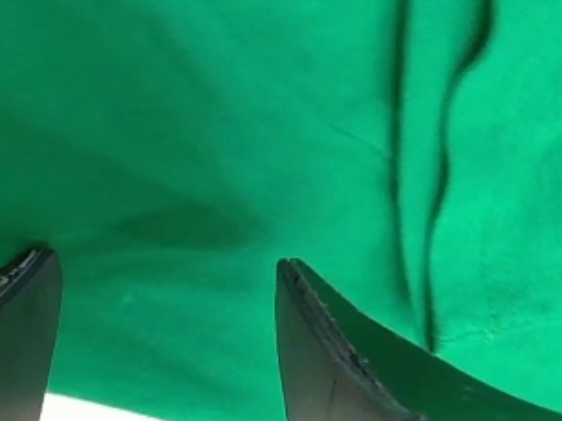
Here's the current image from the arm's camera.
dist the spot at <46, 187> to the green hem @ <154, 396> (cm): 6.5
dist the spot at <242, 129> to the spot at <507, 30> (cm): 6.2
dist the spot at <169, 94> to the spot at <233, 97> (cm): 1.4
dist the spot at <487, 53> to the spot at <48, 280> (cm): 10.6
the spot at <507, 30> depth from viewpoint (cm): 16.2
the green hem @ <154, 396> depth (cm): 17.7
